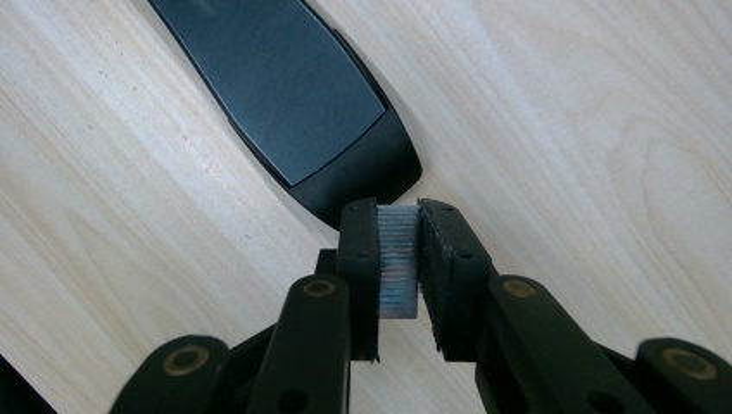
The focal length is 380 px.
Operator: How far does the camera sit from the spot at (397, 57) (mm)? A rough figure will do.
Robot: It's 143 millimeters away.
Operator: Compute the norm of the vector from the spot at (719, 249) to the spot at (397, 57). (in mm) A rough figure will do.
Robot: That's roughly 146 millimeters.
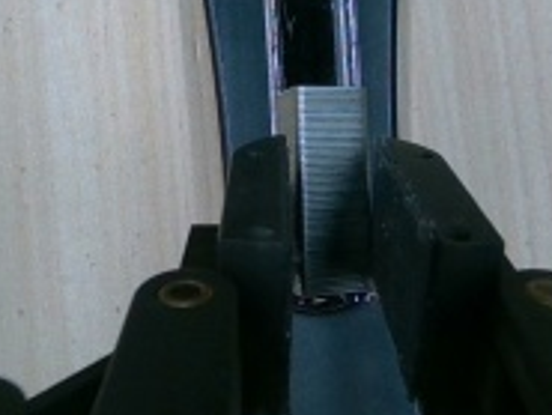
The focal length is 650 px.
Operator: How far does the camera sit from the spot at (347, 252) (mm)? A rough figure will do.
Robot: It's 106 millimeters away.
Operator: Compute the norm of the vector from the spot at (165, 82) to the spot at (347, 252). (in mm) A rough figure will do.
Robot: That's roughly 77 millimeters.
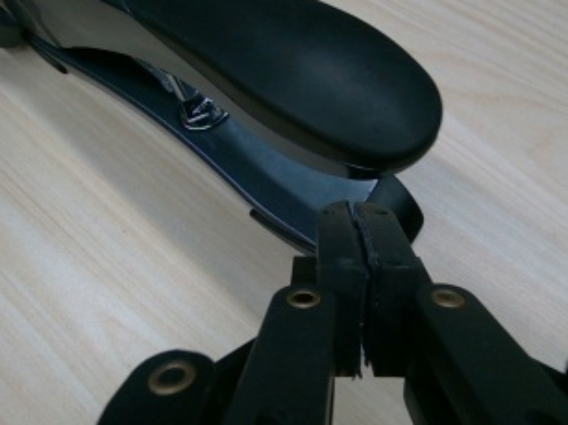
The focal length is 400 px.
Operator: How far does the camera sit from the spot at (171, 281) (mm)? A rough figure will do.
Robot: It's 176 millimeters away.
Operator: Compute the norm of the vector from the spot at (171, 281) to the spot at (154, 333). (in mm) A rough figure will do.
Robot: That's roughly 22 millimeters.
